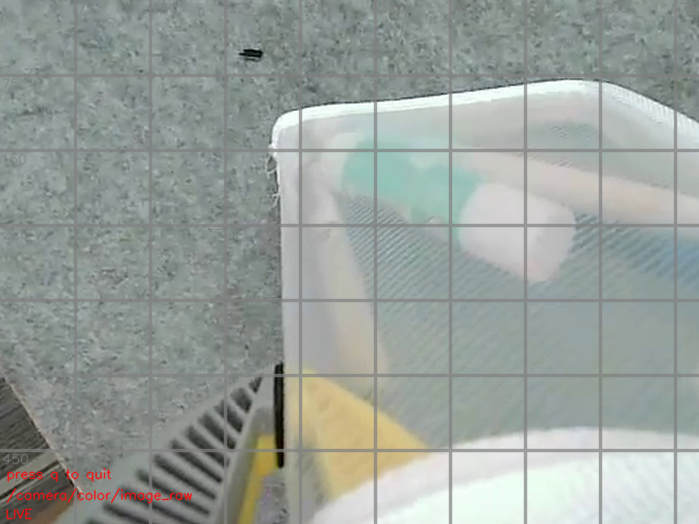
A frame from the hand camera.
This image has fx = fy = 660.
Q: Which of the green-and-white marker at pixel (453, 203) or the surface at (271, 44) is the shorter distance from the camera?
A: The green-and-white marker at pixel (453, 203)
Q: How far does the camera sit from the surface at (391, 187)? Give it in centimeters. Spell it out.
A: Twenty centimetres
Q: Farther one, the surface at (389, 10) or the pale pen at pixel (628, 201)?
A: The surface at (389, 10)
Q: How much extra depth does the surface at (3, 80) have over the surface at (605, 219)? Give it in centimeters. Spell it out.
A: Four centimetres
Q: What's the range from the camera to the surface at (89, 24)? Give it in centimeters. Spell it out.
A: Twenty-four centimetres
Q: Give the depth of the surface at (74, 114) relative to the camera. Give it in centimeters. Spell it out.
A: Twenty-four centimetres
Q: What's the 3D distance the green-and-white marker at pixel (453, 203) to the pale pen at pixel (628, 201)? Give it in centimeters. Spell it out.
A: Five centimetres
